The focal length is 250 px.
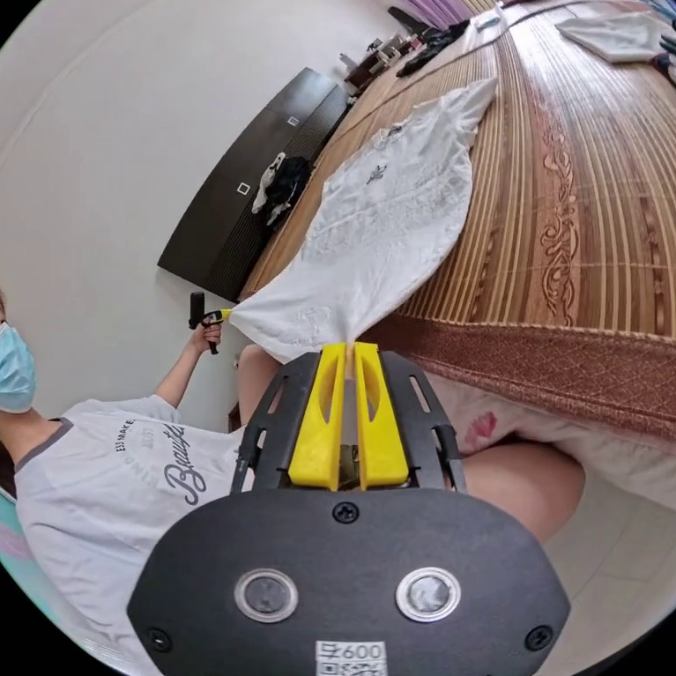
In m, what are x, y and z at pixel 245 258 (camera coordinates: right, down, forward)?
(-0.643, -0.535, 1.592)

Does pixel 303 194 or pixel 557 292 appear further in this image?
pixel 303 194

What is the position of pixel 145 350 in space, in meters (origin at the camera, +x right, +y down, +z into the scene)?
(-1.383, 0.116, 1.491)

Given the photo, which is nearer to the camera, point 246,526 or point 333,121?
point 246,526

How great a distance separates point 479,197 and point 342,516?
432 mm

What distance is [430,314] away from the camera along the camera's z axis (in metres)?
0.335

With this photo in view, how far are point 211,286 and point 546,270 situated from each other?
5.780 feet

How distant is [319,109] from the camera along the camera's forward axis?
155.9 cm

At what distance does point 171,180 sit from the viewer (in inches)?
51.02

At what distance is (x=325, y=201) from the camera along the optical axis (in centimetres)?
85.5

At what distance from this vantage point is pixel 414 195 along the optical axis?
447 mm

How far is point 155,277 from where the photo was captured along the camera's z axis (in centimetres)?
142.8

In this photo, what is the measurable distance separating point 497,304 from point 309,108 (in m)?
2.319

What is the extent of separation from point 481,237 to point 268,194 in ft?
4.399

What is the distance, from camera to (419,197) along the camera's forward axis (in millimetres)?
430

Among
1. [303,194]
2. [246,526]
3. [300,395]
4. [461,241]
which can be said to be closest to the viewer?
[246,526]

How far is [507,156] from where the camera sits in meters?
0.277

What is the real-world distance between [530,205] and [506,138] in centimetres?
19.3

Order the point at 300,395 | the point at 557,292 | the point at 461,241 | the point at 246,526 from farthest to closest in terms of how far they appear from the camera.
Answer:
the point at 461,241, the point at 557,292, the point at 300,395, the point at 246,526

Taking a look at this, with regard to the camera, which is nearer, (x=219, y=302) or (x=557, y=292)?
(x=557, y=292)

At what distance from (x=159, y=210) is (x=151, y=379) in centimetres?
120.5

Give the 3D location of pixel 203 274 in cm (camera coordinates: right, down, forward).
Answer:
(-92.4, -41.4, 152.2)

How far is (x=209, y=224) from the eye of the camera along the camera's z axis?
146.4 cm
